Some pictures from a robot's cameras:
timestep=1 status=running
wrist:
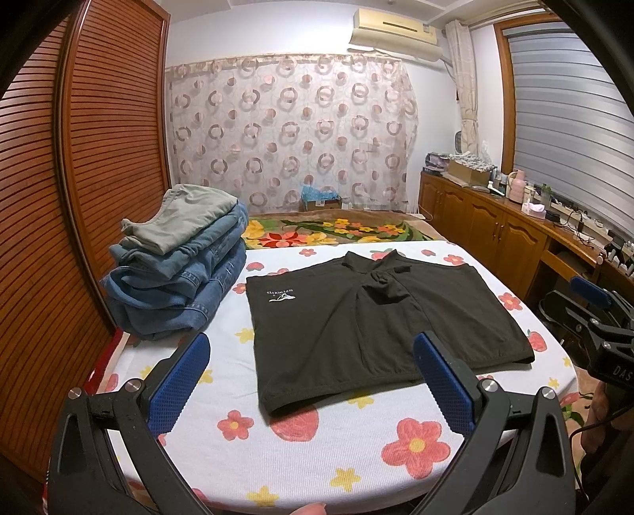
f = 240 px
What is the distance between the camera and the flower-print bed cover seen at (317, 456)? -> Approximately 17.0 cm
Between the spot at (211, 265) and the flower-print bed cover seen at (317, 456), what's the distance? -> Approximately 28.5 cm
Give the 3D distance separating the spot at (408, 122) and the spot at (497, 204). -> Approximately 112.5 cm
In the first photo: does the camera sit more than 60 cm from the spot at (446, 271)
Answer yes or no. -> No
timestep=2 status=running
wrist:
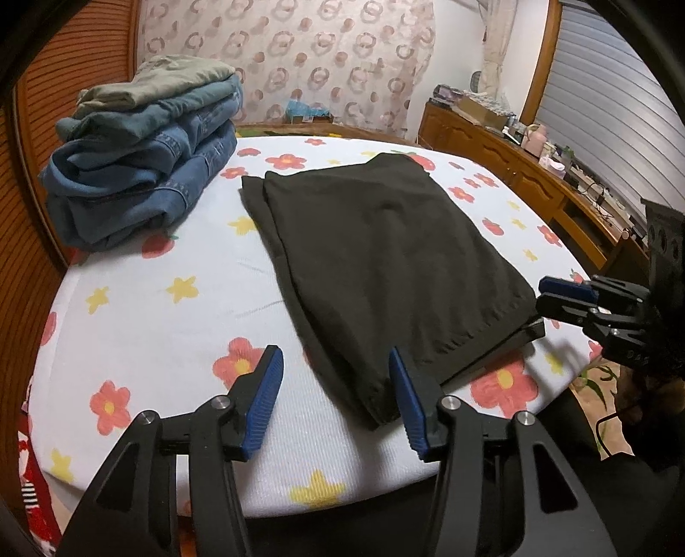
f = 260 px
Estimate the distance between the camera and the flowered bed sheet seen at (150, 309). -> Approximately 14.6 cm
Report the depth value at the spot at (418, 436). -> Approximately 7.1 cm
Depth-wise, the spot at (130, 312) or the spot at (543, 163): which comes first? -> The spot at (130, 312)
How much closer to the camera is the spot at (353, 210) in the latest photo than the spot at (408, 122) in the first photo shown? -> 156.8 cm
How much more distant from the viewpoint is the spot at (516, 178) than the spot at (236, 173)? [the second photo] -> Approximately 89.1 cm
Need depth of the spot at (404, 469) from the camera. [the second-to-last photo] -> Approximately 14.9 cm
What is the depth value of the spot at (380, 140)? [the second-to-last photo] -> Approximately 187.0 cm
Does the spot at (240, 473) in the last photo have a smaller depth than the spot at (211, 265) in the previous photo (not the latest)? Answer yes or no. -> Yes
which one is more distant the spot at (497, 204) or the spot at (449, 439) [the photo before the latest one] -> The spot at (497, 204)
